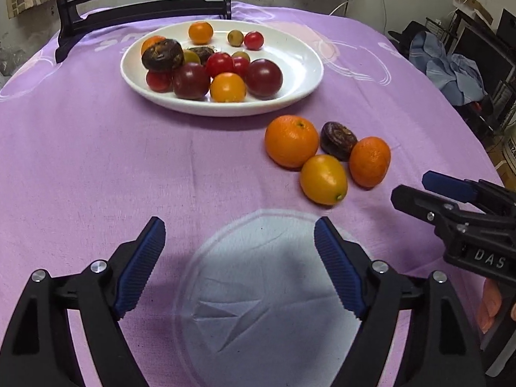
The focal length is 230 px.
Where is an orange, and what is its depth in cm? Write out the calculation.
Position in the image: (291, 136)
Endpoints: (273, 120), (308, 159)
Span in pixels = √((308 - 273)² + (159 - 120)²) = 52 px
Physical span ≈ 4.1 cm
Depth = focal length · physical span / span in pixels = 230 · 4.1 / 52 = 18.1 cm
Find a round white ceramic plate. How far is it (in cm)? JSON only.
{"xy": [299, 62], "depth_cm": 29.5}
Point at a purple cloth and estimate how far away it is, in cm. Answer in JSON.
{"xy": [69, 163], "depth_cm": 17.6}
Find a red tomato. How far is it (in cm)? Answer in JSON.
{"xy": [220, 62], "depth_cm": 21.7}
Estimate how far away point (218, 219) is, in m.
0.161
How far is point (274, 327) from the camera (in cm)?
11.6
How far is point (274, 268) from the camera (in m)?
0.142
